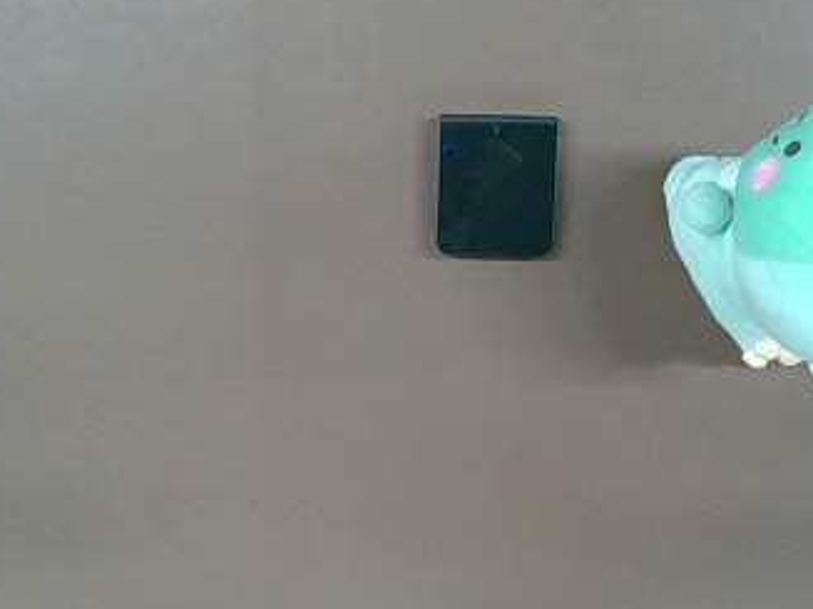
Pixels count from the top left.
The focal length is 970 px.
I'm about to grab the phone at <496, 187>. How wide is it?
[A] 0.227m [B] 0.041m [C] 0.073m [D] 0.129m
[C]
